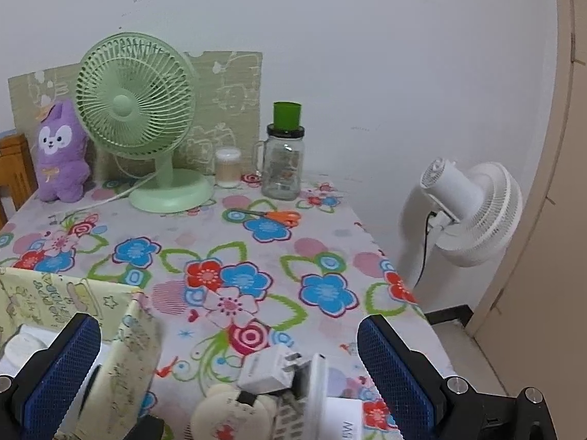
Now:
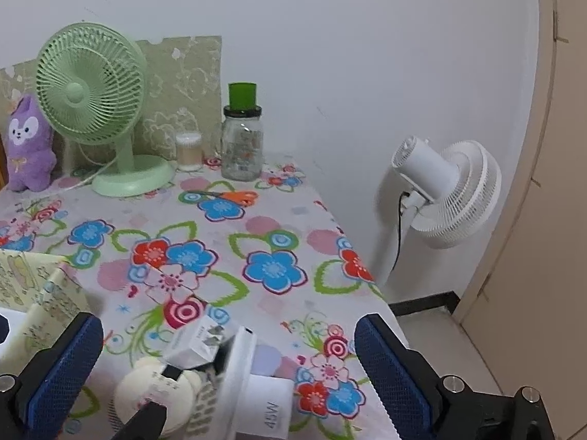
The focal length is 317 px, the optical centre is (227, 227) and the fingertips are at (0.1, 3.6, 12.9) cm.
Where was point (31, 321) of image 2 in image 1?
[115, 359]
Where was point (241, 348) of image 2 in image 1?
[318, 373]
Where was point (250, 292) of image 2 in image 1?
[308, 316]
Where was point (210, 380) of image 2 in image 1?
[289, 405]
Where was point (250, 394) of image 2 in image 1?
[328, 415]
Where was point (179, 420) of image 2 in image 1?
out of view
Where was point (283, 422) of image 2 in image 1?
[357, 439]
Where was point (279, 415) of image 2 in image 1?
[354, 433]
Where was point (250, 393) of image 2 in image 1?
[328, 415]
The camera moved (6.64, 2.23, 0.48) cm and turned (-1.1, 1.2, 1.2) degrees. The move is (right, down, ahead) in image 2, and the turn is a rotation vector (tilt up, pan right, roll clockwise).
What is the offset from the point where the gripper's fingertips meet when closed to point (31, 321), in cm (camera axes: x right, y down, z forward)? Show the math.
Same point in image 1: (115, 359)
Lens distortion: too large to triangulate
Depth ≈ 20.3 cm
Right of the camera ≈ -15.1 cm
Down from the camera ≈ 7.2 cm
From the fingertips = (right, down, depth) − fingertips = (-15.1, 7.2, 20.3) − (0.1, 3.6, 12.9) = (-15.2, 3.6, 7.4) cm
If I closed now, would that point be between the fingertips? no
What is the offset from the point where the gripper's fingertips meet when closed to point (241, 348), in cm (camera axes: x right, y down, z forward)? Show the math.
Same point in image 1: (318, 373)
Lens distortion: too large to triangulate
Depth ≈ 25.2 cm
Right of the camera ≈ 1.1 cm
Down from the camera ≈ 10.1 cm
From the fingertips = (right, down, depth) − fingertips = (1.1, 10.1, 25.2) − (0.1, 3.6, 12.9) = (1.0, 6.5, 12.3) cm
If I closed now, would that point be between the fingertips? no
